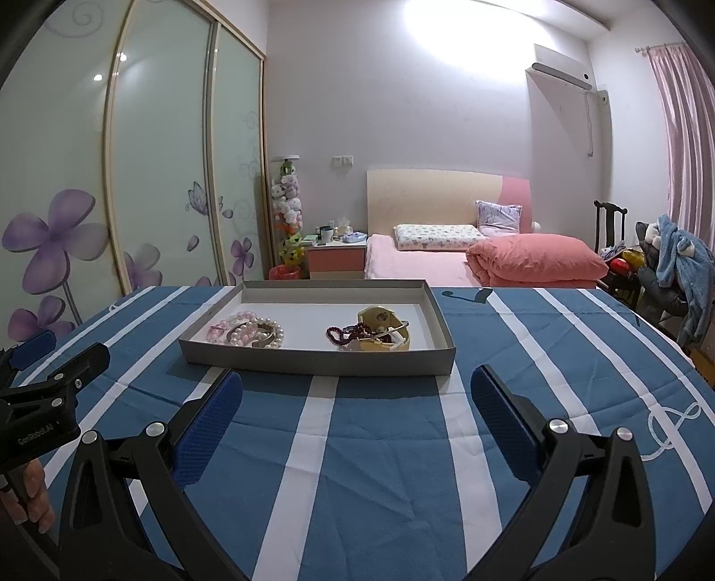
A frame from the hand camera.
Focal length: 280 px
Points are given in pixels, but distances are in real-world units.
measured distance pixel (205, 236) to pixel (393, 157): 1.6 metres
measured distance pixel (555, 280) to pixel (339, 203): 1.8 metres
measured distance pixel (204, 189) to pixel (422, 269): 1.4 metres
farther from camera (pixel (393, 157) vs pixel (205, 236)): pixel (393, 157)
